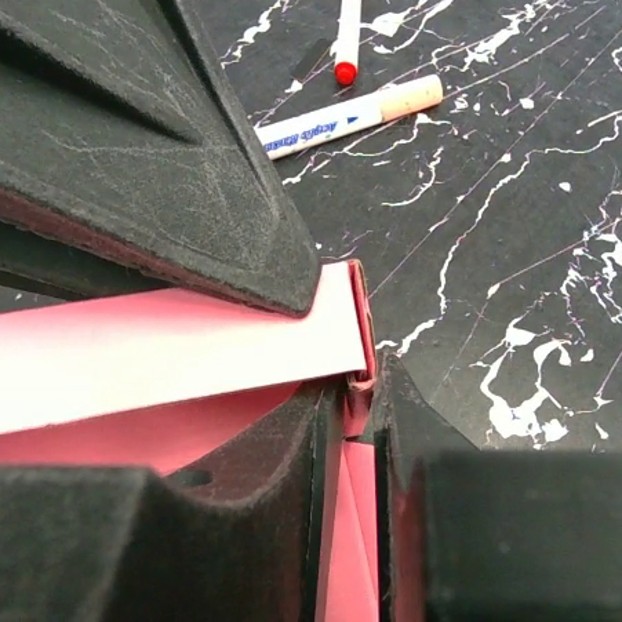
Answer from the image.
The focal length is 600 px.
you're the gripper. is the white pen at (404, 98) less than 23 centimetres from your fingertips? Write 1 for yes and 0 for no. 1
